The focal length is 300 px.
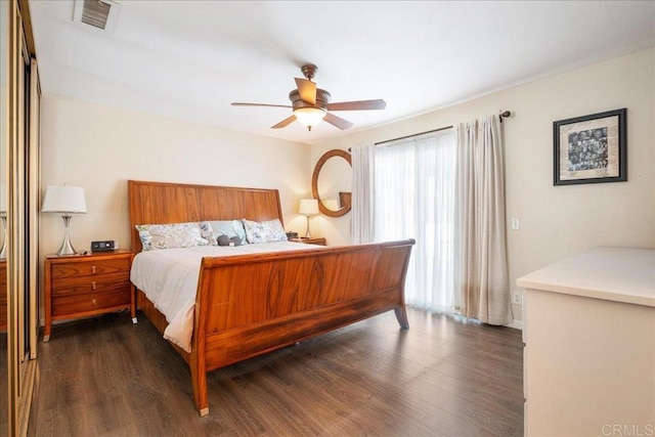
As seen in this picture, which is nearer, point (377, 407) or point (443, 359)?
point (377, 407)

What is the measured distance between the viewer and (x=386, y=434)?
167 cm

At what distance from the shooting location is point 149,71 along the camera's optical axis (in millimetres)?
2791

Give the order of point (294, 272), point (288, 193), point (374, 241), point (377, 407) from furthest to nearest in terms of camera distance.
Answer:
point (288, 193) → point (374, 241) → point (294, 272) → point (377, 407)

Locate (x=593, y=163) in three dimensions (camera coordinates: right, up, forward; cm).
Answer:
(230, 48, 264)

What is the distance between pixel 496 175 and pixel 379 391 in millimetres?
2421

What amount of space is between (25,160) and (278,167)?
343 centimetres

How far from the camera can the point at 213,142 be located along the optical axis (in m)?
4.54

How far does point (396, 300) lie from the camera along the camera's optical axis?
10.5 feet

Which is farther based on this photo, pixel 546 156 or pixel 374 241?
pixel 374 241

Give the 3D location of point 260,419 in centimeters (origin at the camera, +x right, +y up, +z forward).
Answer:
(-40, -119, 180)

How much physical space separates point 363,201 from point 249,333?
115 inches

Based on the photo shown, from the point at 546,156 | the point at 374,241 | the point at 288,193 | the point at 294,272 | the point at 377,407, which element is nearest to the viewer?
the point at 377,407

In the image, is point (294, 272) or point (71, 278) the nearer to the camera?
point (294, 272)

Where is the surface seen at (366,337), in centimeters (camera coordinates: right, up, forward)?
(39, -117, 300)

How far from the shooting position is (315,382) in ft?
7.18

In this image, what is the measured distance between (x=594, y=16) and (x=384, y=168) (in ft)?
8.60

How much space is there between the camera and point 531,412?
3.88 feet

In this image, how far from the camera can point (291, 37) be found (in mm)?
2266

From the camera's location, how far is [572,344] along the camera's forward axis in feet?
3.59

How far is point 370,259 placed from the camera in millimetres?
2793

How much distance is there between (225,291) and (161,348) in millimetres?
1381

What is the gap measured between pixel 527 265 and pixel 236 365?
114 inches
